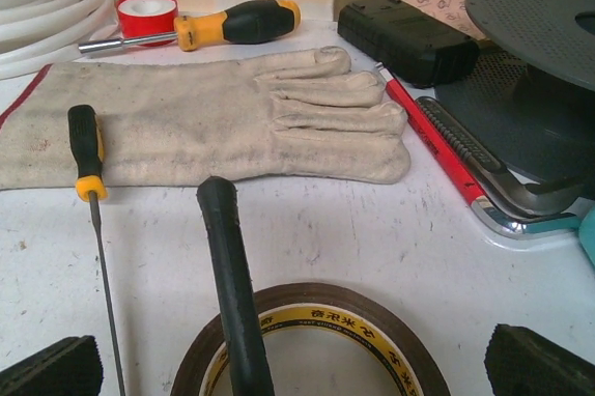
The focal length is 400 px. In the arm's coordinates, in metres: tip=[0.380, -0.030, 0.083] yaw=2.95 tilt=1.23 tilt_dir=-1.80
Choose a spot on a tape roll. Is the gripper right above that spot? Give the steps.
Tape roll: at (144, 12)
Going straight down, the gripper lands at: (279, 388)
Offset right in the picture ≈ -0.118 m
Offset up in the picture ≈ 0.312 m
Picture right, in the arm's axes = (cos(yaw), sin(yaw)) = (cos(2.95), sin(2.95)) = (-0.982, 0.190)
Picture up, in the arm's axes = (-sin(yaw), cos(yaw)) = (-0.190, -0.982)
Move = offset right · picture right + offset up · picture up = -0.118 · (-0.982, 0.190) + 0.312 · (-0.190, -0.982) = (0.057, -0.329) m
Goal = tip + move = (0.380, -0.030) + (0.057, -0.329) = (0.437, -0.359) m
Distance to move = √(0.057² + (-0.329)²) = 0.334 m
Lined up (within 0.02 m)? 0.334 ≥ 0.02, so no
